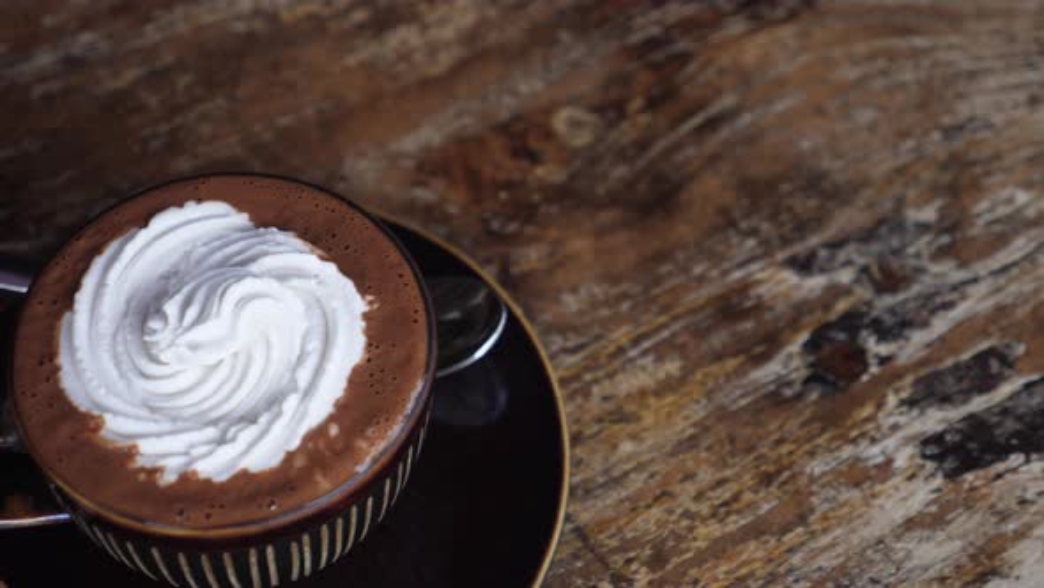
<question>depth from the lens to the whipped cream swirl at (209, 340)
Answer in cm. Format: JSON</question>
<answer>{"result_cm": 33.1}</answer>
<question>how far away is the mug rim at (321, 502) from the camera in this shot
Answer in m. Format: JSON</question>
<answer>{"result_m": 0.324}</answer>
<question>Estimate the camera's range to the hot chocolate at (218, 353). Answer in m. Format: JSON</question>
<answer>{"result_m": 0.331}</answer>
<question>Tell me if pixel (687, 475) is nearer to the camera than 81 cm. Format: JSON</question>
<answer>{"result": true}</answer>
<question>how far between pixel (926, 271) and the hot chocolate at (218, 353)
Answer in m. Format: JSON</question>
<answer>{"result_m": 0.196}</answer>
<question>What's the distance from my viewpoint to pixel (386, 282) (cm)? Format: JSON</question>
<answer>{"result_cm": 35.3}</answer>
